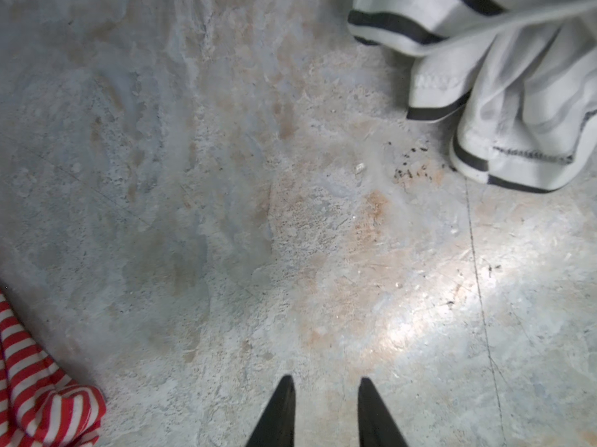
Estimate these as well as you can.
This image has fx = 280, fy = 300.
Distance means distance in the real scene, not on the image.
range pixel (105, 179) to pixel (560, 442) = 292 mm.
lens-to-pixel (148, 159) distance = 157 mm.
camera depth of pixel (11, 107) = 163 mm.
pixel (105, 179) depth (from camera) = 162 mm.
